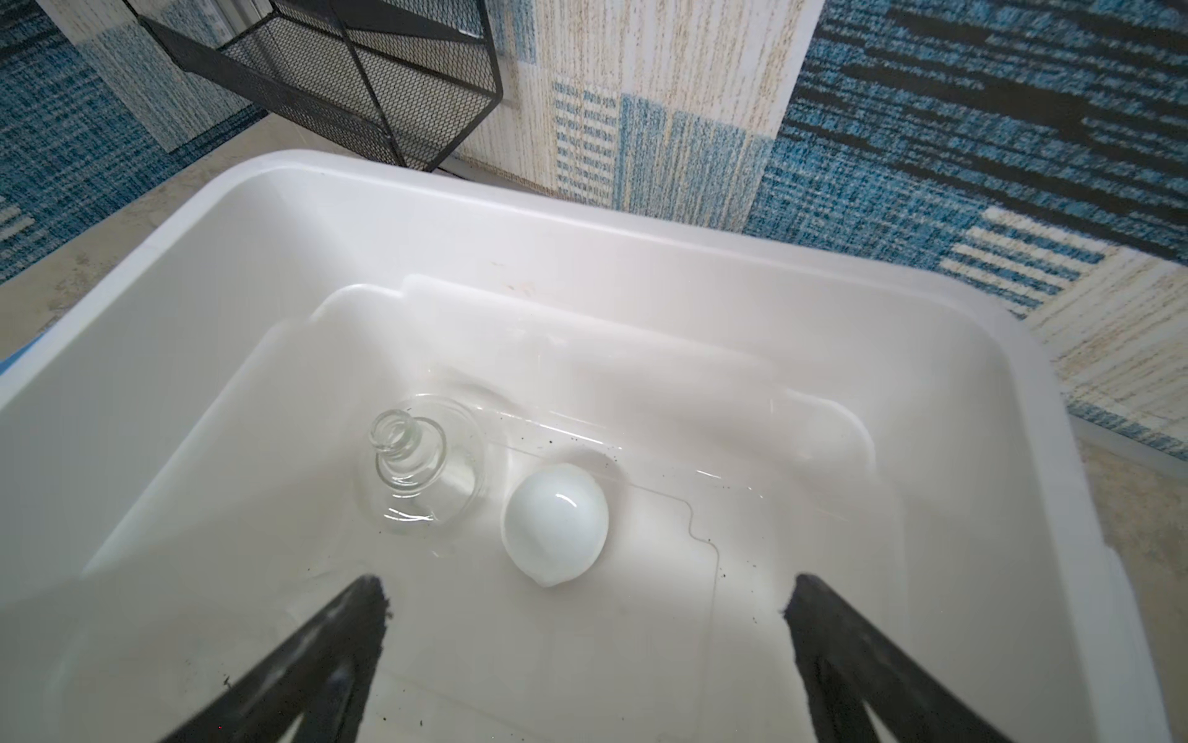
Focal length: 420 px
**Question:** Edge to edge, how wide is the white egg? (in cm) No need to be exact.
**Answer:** I'd say 7 cm.

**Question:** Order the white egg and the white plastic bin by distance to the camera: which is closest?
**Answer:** Going with the white plastic bin.

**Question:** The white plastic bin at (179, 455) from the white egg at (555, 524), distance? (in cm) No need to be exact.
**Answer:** 19 cm or so.

